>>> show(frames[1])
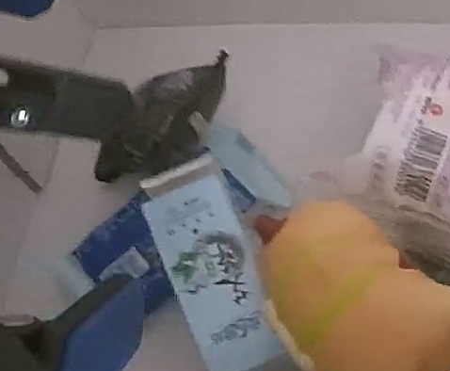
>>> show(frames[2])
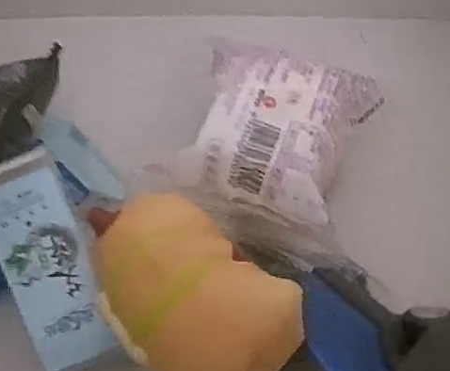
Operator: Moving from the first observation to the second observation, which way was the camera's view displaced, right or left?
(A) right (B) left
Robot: A
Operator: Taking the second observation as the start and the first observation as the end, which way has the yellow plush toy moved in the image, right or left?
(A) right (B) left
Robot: A
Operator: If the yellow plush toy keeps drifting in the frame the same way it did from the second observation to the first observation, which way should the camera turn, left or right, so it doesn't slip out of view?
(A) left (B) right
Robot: B
